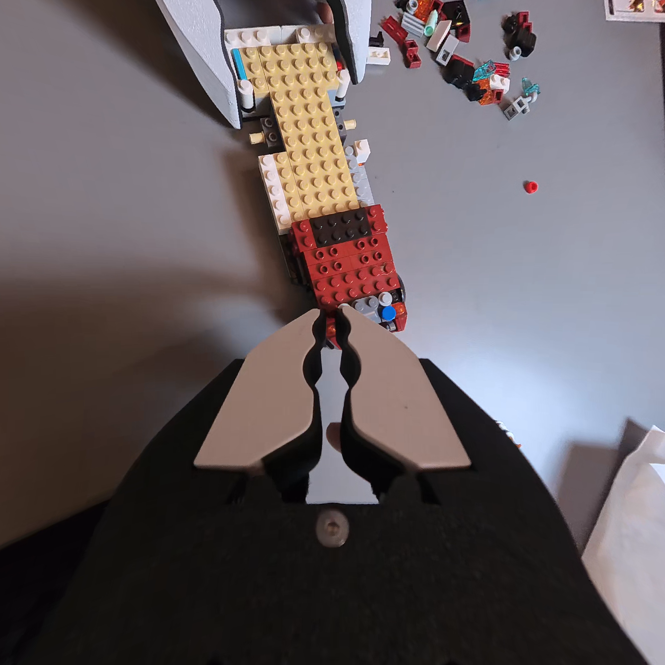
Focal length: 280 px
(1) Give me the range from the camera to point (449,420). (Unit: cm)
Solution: 7.4 cm
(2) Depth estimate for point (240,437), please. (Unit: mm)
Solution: 70 mm
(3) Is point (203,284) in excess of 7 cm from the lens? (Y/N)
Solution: Y
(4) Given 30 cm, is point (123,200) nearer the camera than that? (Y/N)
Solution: Y
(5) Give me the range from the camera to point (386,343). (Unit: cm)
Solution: 10.3 cm
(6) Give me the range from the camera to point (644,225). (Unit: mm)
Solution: 232 mm
